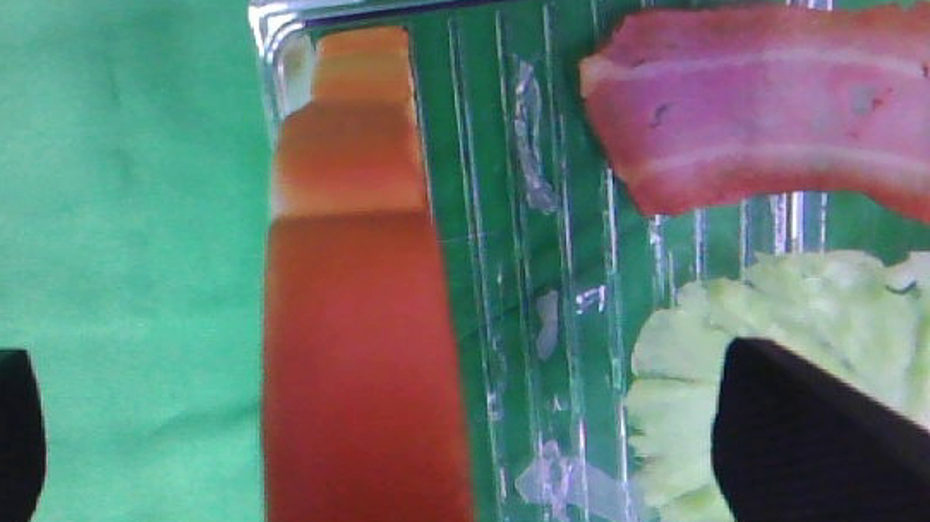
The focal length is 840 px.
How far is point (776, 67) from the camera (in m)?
0.196
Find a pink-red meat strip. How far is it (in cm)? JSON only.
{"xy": [721, 105], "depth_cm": 19.8}
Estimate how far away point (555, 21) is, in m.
0.195
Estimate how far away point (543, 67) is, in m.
0.198
